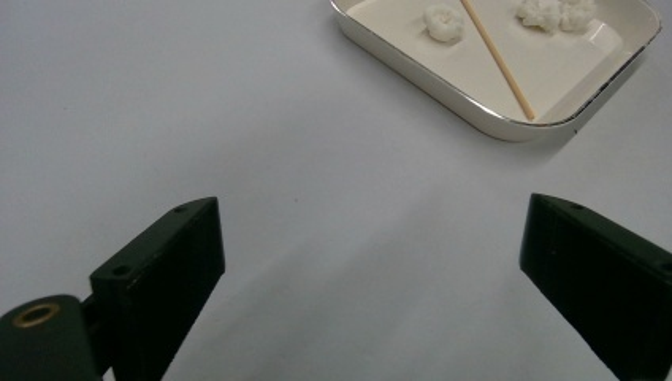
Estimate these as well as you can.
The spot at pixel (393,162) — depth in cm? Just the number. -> 15.7
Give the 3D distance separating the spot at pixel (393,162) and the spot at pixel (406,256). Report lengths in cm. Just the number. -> 4.5
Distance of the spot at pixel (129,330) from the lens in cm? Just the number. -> 6.0
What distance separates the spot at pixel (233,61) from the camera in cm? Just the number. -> 19.1
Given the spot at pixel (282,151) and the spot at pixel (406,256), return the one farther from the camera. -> spot at pixel (282,151)
